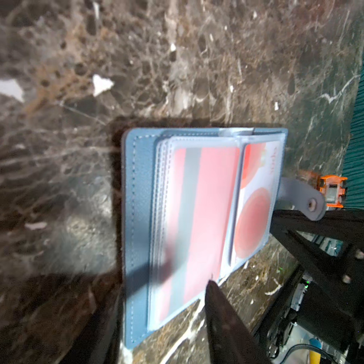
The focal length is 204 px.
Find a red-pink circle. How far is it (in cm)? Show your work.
Location: (253, 220)
Edge pixels: (239, 257), (265, 189)
Size in the image = √((265 − 239)² + (257 − 189)²) = 73 px
Physical size ≈ 5.3 cm
Depth = focal length × physical size ÷ size in the image = 204 × 5.3 ÷ 73 = 14.8 cm
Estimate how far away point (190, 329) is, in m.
0.15
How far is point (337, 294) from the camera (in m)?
0.16
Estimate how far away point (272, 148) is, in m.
0.15
